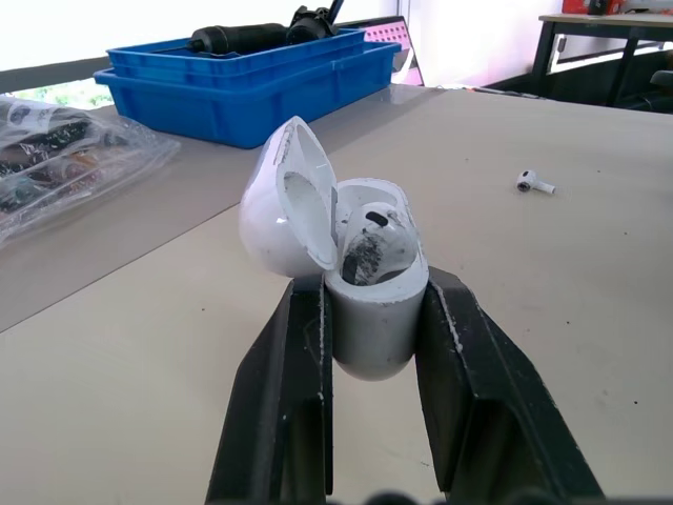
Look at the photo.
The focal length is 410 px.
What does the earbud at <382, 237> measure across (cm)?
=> 1.4
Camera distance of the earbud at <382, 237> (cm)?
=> 7.5
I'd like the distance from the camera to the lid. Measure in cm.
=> 7.2
